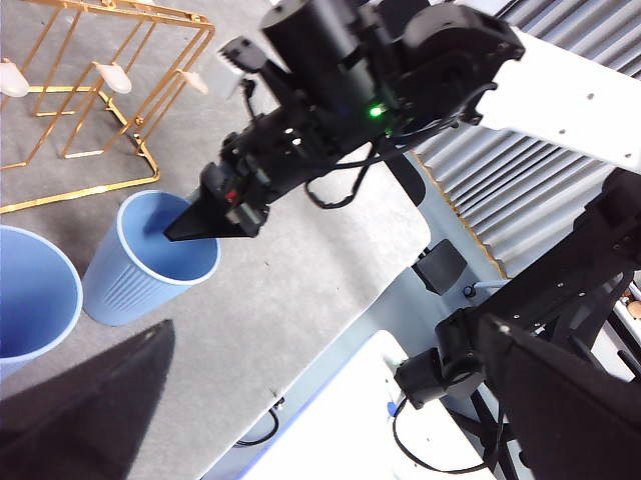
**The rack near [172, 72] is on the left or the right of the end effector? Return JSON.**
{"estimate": "left"}

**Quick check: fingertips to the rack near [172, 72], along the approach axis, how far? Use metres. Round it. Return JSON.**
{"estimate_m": 0.36}

